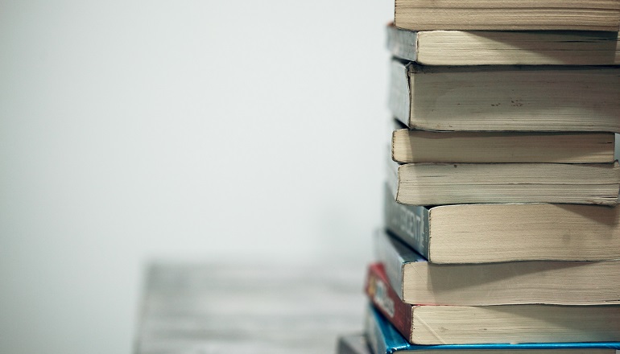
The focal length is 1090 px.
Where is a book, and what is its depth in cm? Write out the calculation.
Location: (501, 147)
Edge pixels: (391, 146), (613, 147)
Apparent size = √((613 - 391)² + (147 - 146)²) = 222 px
Actual size ≈ 11.0 cm
Distance = focal length × actual size / apparent size = 1090 × 11.0 / 222 = 54.0 cm
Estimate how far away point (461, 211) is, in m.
0.542
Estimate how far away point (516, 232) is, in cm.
54.6
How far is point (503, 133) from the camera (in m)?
0.542
